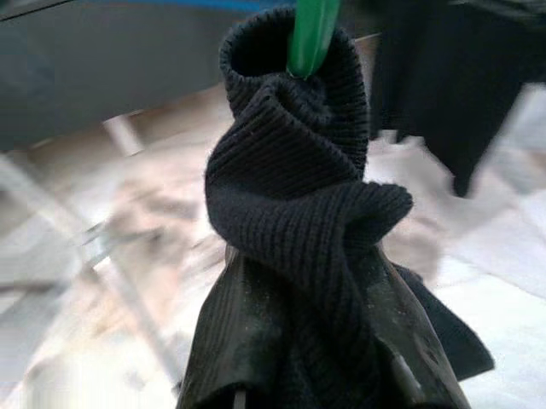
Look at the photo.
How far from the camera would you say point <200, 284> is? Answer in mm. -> Its depth is about 867 millimeters.
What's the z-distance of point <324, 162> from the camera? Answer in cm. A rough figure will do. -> Its depth is about 7 centimeters.
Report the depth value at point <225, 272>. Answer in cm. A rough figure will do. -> About 7 centimeters from the camera.
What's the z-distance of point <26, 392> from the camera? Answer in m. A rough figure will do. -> I'd say 0.77 meters.
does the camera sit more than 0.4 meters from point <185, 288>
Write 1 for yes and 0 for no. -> 1
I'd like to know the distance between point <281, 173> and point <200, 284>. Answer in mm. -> It's about 846 millimeters.
